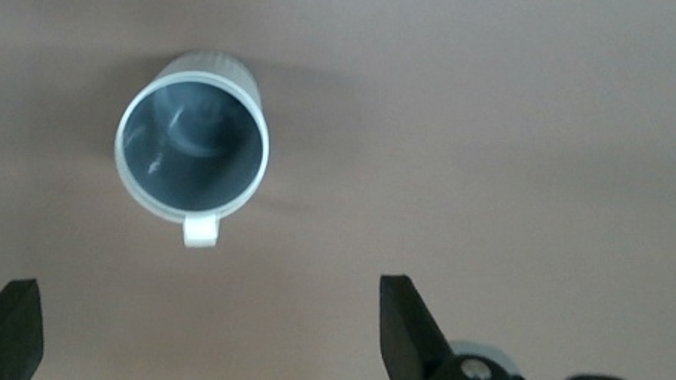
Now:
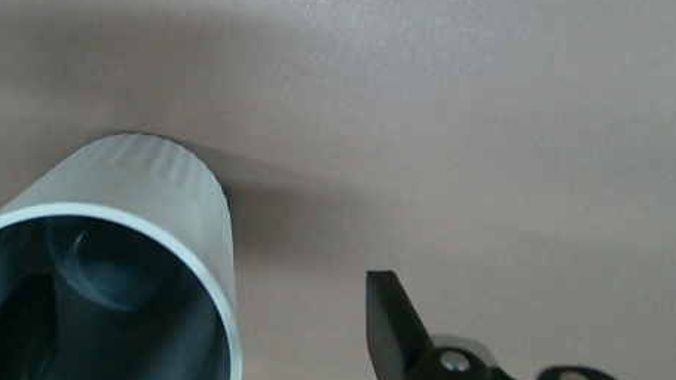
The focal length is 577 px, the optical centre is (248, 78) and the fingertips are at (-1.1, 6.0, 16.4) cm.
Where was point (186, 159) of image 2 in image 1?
[232, 62]
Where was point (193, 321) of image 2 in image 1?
[248, 145]
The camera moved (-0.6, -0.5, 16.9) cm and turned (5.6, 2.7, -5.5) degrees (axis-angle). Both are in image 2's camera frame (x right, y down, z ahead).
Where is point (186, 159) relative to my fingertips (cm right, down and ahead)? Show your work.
In image 1: (232, 62)
Lens distortion: small
With the camera's turn undone = (232, 62) rotated by (-5.6, -2.7, 5.5) degrees = (204, 116)
Parallax in y = 116 - 159 = -43 px
Pixels from centre = 116 - 78 = 38 px
Depth = (focal length * move down - pixels from centre * move ahead) / parallax = (577 * (-0.5) - 38 * 16.9) / (-43) = (-288.5 - 642.2) / (-43) = -930.7 / (-43) = 21.6 cm
Right of the camera = (x - centre x) * depth / focal length = (186 - 248) * 21.6 / 577 = -2.3 cm
Down from the camera = (y - centre y) * depth / focal length = (159 - 78) * 21.6 / 577 = 3.0 cm
Offset = (right, down, depth) - fingertips = (-2.3, 3.0, 21.6) - (-1.1, 6.0, 16.4) = (-1.2, -3.0, 5.2) cm
Between the fingers? no
